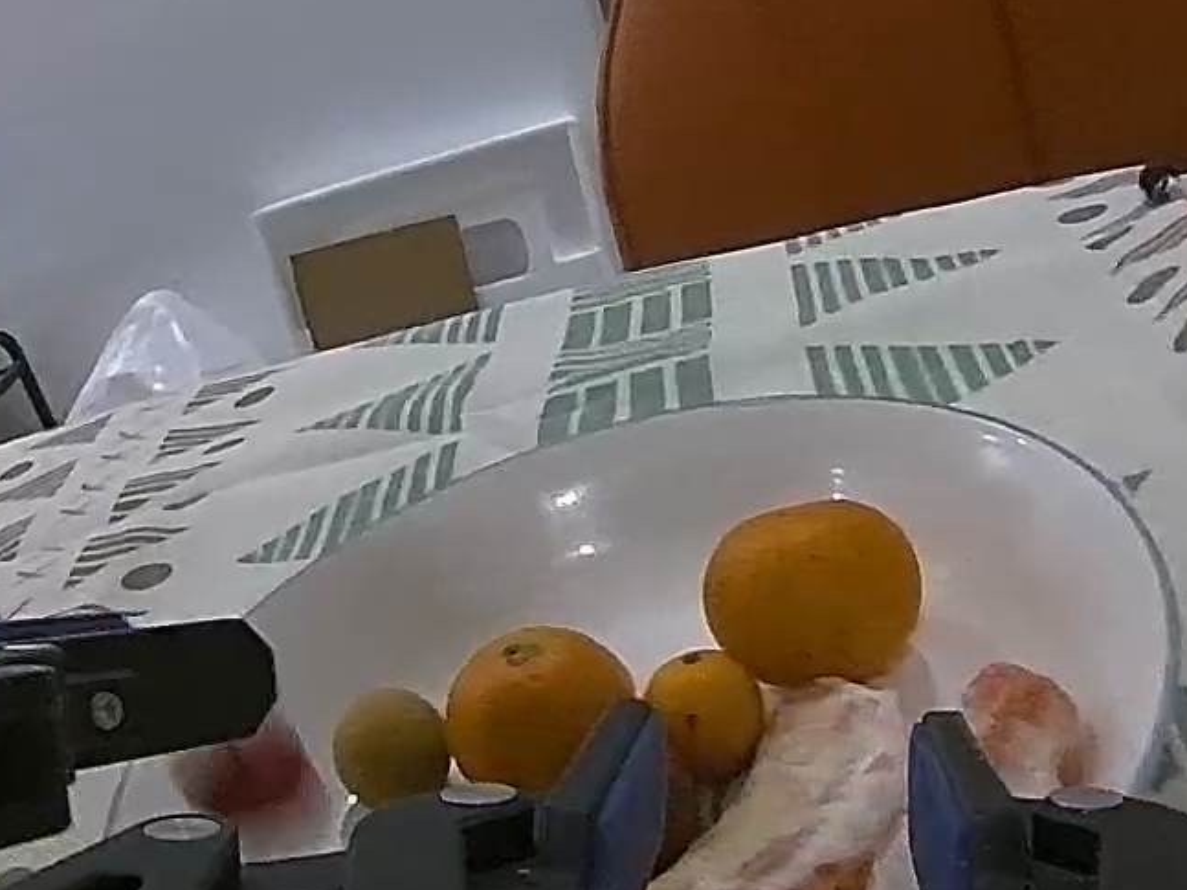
### Pulling the oranges to centre it in the picture: is the trailing edge its right or left side?
Right.

### If the oranges gets towed away from the middle of the image, which side goes last, left or right?
Left.

